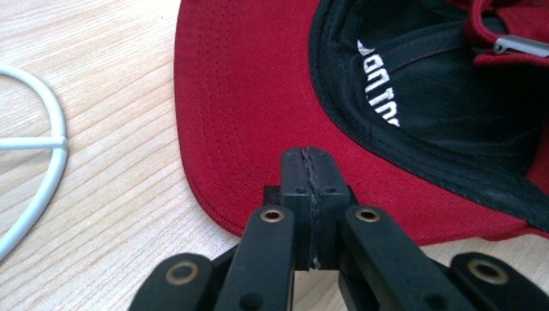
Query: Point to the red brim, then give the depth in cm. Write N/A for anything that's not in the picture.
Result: (246, 110), 13.7 centimetres
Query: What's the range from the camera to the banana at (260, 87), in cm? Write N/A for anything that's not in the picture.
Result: N/A
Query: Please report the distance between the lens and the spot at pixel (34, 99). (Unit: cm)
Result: 15.1 centimetres
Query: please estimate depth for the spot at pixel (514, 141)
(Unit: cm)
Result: 13.8 centimetres
